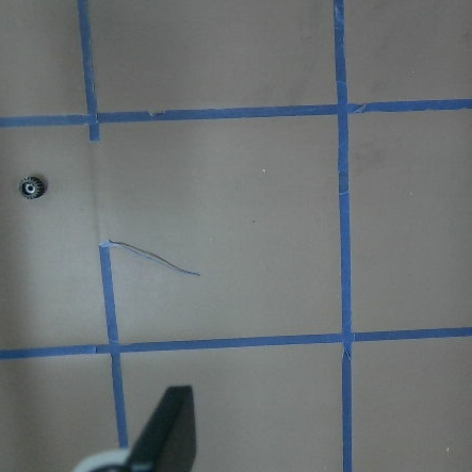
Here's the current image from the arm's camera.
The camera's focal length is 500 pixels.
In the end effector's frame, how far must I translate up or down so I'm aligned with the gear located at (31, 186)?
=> 5.0 centimetres up
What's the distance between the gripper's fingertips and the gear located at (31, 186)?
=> About 44.4 centimetres
